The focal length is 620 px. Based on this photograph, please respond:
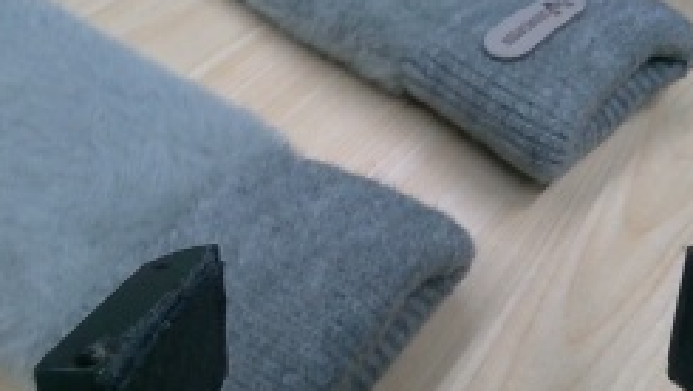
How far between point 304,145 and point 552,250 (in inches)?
3.40

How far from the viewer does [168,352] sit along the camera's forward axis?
0.076 m

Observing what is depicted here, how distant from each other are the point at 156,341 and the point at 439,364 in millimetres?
95

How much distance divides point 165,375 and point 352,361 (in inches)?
2.23

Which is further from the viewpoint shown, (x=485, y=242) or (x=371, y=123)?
(x=371, y=123)

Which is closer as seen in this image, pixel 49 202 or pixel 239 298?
pixel 239 298

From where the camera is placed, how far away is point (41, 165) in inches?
7.24

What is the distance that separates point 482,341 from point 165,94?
0.125m

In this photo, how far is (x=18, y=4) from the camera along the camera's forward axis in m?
0.228

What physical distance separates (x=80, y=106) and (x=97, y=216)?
44 millimetres

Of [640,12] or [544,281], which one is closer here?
[544,281]

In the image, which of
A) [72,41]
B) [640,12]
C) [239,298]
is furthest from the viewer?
[72,41]

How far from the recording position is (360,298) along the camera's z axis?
12.9cm

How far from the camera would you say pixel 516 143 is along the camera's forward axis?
0.575 ft

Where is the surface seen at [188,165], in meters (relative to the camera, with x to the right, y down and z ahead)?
(-0.045, -0.008, 0.181)

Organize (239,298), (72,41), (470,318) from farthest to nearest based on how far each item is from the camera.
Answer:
1. (72,41)
2. (470,318)
3. (239,298)

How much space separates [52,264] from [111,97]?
0.059 metres

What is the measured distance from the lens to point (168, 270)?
0.088 meters

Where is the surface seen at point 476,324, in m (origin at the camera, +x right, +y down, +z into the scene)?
(0.035, 0.034, 0.159)

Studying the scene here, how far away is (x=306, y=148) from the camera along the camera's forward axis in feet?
0.672

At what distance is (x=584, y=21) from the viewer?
183 mm

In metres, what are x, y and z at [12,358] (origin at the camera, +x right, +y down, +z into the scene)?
(-0.083, 0.041, 0.157)

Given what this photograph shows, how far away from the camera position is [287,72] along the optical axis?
23.0cm
